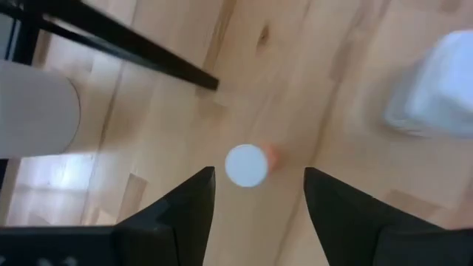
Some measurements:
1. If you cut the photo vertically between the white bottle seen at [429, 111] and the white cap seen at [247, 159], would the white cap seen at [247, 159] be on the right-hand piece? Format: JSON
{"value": "no"}
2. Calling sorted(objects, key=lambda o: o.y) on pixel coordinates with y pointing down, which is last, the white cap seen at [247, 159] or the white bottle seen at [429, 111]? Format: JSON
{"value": "the white cap"}
